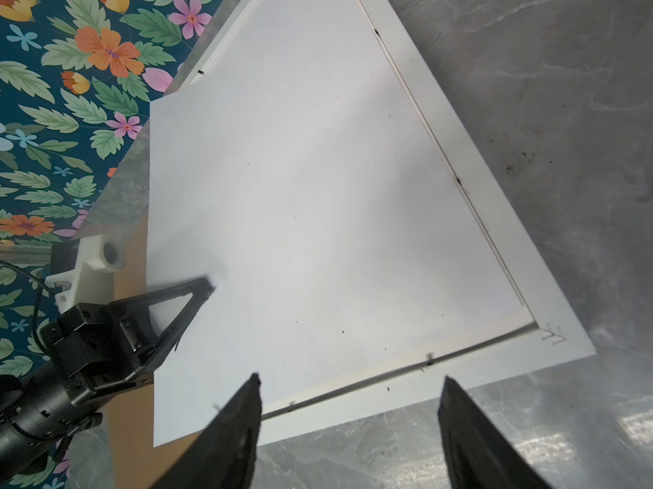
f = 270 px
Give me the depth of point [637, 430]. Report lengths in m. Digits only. 0.14
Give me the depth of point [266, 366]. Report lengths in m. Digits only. 0.24
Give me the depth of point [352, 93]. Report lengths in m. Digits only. 0.22
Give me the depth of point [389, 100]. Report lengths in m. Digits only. 0.21
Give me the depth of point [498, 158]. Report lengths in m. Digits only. 0.18
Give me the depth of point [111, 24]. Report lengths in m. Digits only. 0.43
